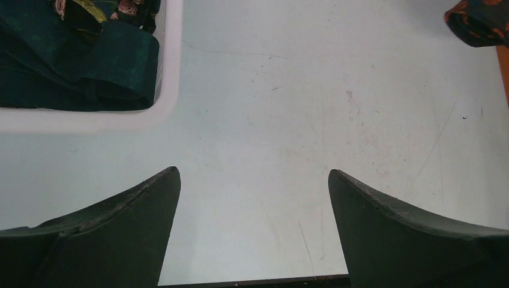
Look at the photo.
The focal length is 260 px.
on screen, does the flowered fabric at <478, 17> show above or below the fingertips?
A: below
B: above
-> B
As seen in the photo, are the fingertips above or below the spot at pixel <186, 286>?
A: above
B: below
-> A
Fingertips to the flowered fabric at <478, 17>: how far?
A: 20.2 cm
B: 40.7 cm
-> B
